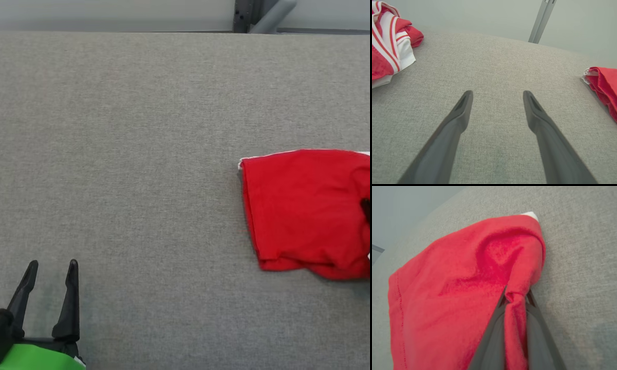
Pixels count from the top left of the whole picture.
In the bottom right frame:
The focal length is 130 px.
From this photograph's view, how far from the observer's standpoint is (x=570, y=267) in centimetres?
9.5

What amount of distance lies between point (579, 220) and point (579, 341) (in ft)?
0.312

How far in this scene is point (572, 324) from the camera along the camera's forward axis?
0.276 ft

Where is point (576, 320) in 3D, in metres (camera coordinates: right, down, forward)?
(0.057, 0.029, 0.083)

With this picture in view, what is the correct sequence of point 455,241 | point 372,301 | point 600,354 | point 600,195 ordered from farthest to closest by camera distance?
point 372,301
point 455,241
point 600,195
point 600,354

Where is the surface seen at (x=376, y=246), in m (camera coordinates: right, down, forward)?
(-0.781, -0.208, 0.932)

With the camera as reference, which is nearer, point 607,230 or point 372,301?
point 607,230

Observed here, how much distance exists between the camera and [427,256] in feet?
0.585

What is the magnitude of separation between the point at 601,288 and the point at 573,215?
0.068m

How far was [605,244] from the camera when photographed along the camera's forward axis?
0.085 m

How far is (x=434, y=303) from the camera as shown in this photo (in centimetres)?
14.7

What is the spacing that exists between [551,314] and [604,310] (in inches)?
1.36

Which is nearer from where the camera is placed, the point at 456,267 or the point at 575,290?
the point at 575,290

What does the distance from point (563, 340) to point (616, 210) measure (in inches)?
4.22

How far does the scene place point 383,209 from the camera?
67.0 centimetres

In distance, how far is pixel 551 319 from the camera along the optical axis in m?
0.093

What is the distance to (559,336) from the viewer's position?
87mm
